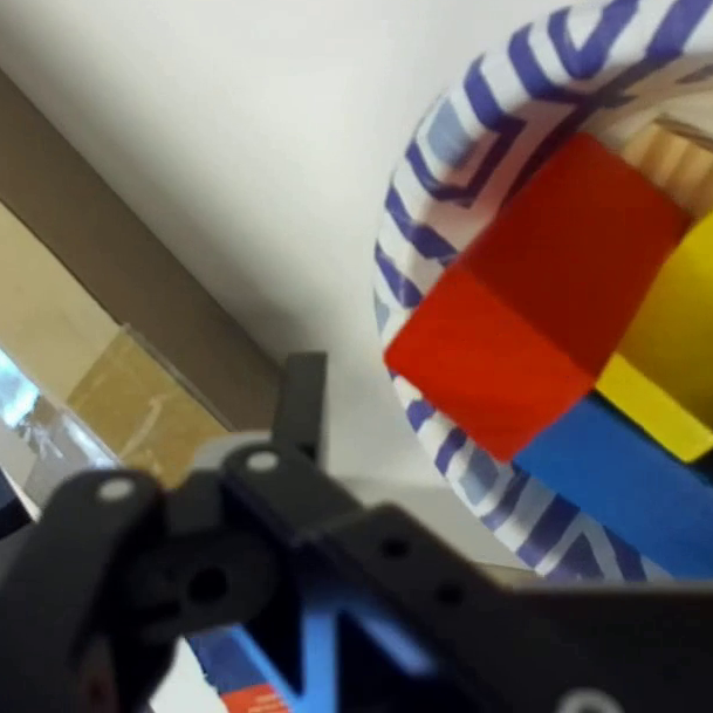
For the red block at (500, 348), the width is 1.2 inches.
Measured from the camera, the closer of the red block at (500, 348) and the blue block at (594, 457) is the red block.
